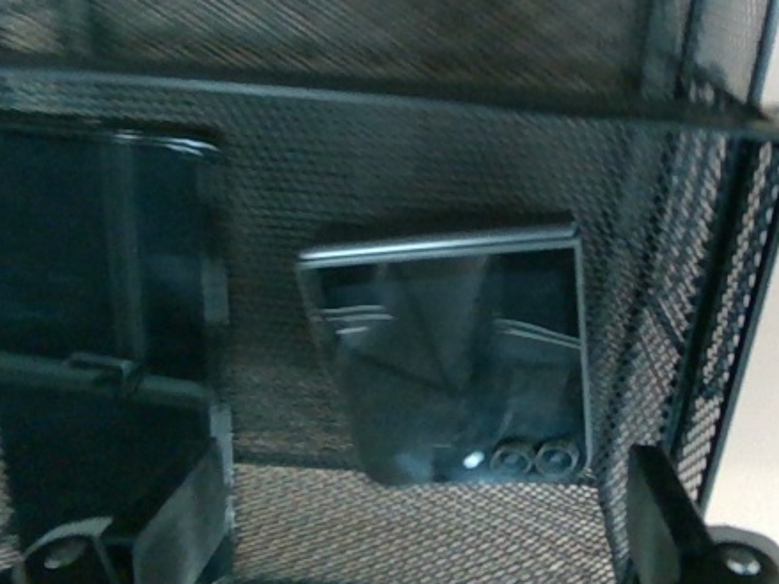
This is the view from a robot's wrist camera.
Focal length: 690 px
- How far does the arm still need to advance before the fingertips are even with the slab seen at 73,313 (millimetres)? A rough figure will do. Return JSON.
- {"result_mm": 66}
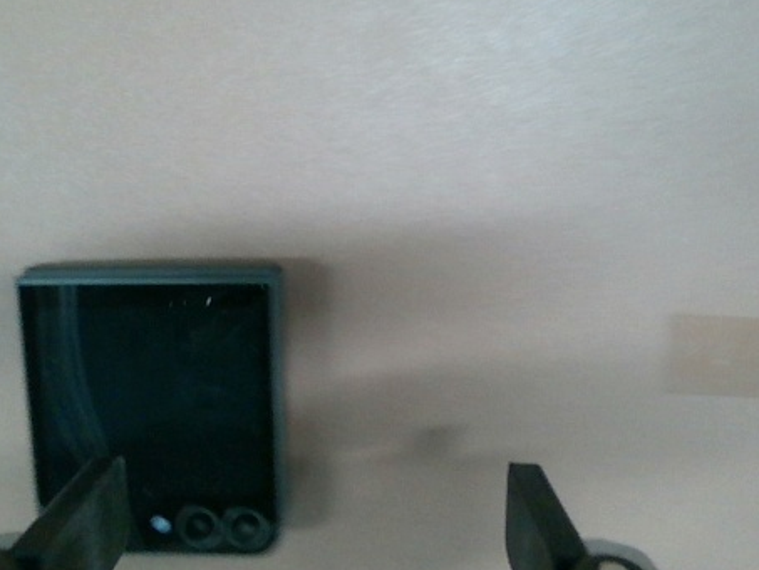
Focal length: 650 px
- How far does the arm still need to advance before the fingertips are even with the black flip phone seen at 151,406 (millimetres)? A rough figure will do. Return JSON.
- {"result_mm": 14}
